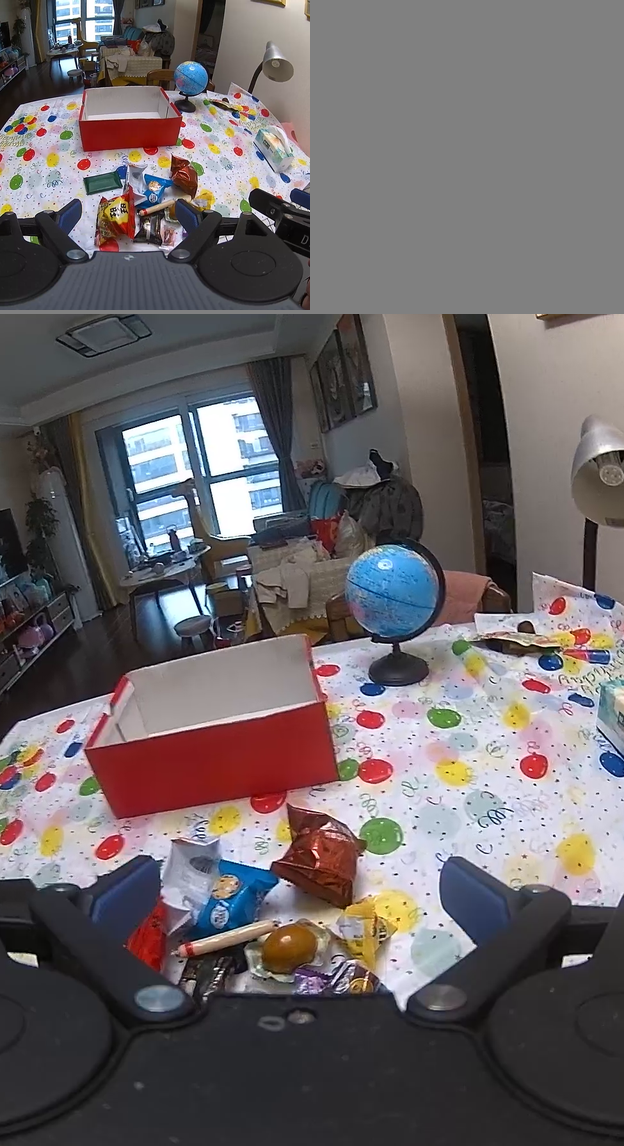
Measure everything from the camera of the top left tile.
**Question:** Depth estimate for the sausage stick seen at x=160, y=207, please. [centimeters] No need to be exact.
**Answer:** 35

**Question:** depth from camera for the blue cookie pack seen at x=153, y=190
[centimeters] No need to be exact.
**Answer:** 37

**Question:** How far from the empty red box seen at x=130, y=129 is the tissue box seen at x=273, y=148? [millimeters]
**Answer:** 488

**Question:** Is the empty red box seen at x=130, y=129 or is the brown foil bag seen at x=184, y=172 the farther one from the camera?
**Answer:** empty red box

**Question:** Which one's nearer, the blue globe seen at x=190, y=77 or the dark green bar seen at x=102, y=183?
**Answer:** dark green bar

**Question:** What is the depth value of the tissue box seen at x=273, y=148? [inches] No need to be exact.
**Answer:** 18

